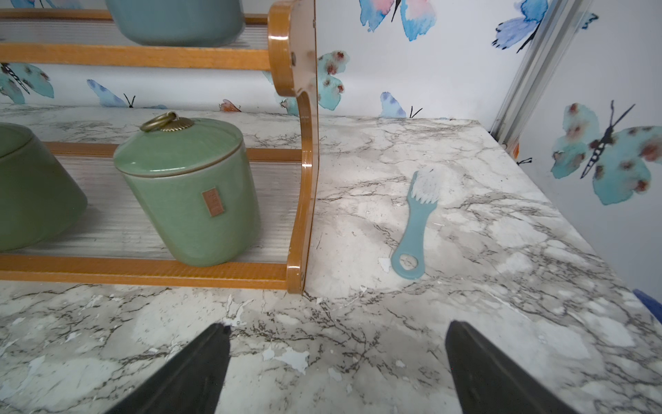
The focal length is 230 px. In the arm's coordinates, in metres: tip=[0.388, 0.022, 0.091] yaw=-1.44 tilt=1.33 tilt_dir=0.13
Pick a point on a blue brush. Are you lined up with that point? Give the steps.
Blue brush: at (417, 222)
Going straight down, the gripper lands at: (336, 396)
Offset right in the image: about 0.087 m
Offset up in the image: about 0.143 m
Image right, in the arm's axes = (cos(yaw), sin(yaw)) = (cos(-1.44), sin(-1.44)) = (0.130, -0.991)
Image up, in the arm's axes = (-sin(yaw), cos(yaw)) = (0.991, 0.130)
Move = offset right * image right + offset up * image up = 0.087 * (0.130, -0.991) + 0.143 * (0.991, 0.130) = (0.153, -0.068) m
Target = tip + move = (0.388, 0.022) + (0.153, -0.068) = (0.541, -0.046) m
Distance to move = sqrt(0.153^2 + (-0.068)^2) = 0.167 m
Lined up (within 0.02 m)? 0.167 >= 0.02, so no
